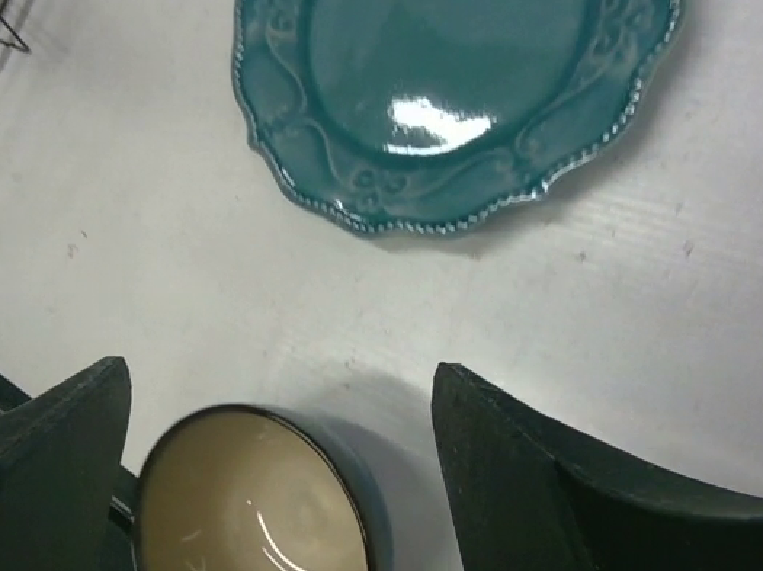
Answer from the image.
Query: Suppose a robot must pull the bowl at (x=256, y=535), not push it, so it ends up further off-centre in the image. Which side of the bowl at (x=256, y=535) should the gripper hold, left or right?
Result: left
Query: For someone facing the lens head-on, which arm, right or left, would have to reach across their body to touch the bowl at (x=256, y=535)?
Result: left
